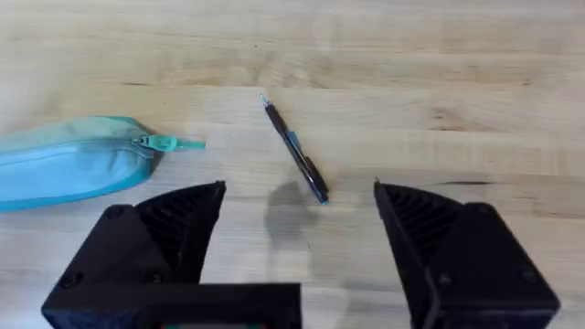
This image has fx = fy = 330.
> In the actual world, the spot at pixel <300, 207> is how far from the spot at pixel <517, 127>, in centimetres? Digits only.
25.9
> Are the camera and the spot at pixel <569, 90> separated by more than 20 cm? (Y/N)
Y
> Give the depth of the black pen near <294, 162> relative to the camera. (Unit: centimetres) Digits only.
38.6
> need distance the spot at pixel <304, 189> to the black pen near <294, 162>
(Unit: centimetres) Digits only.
3.4
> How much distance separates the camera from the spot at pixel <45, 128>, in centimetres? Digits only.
33.2
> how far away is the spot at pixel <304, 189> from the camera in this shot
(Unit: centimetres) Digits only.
38.2
